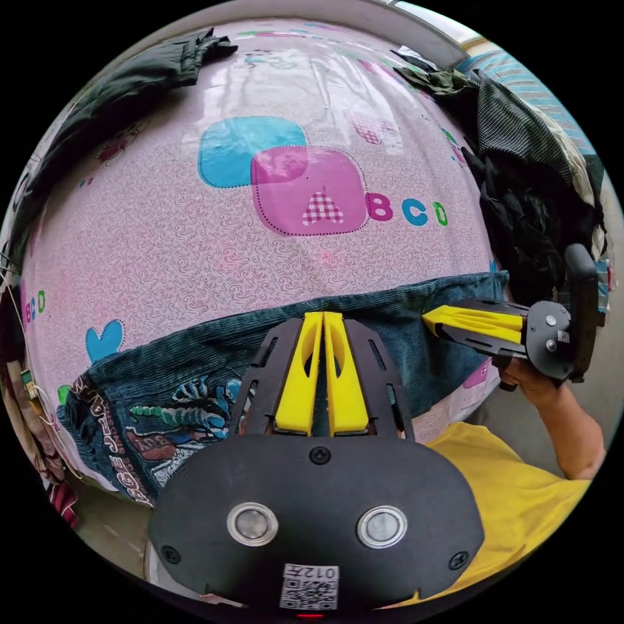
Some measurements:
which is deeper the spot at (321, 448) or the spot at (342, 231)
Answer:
Looks like the spot at (342, 231).
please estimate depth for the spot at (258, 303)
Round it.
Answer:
Looks like 0.17 metres.
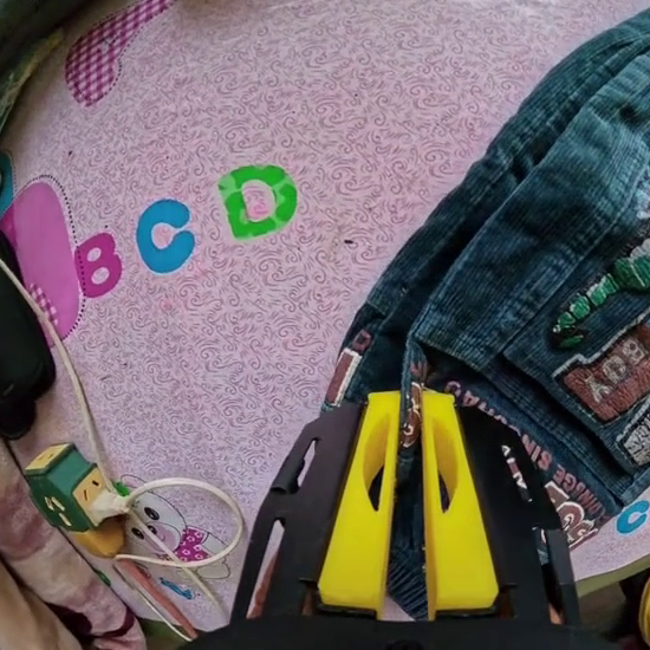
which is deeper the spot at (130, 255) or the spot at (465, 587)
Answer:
Looks like the spot at (130, 255).
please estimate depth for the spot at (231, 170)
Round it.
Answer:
Looks like 0.17 metres.
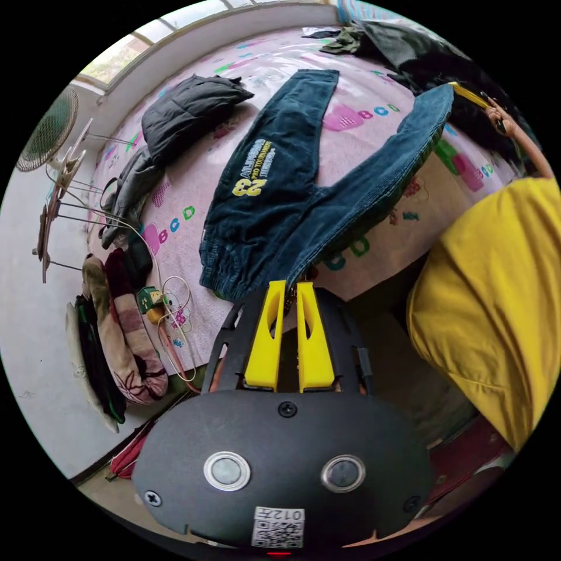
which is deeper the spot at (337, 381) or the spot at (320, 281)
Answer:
Looks like the spot at (320, 281).
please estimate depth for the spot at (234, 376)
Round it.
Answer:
Looks like 0.06 metres.
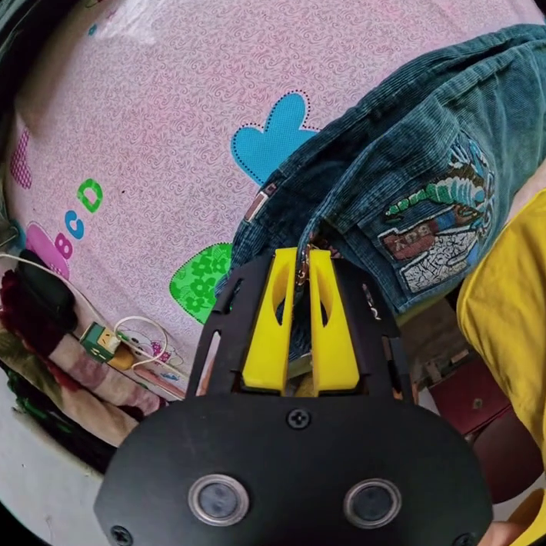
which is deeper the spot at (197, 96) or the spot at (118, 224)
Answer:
Looks like the spot at (118, 224).
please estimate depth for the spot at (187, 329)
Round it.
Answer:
Looks like 0.31 metres.
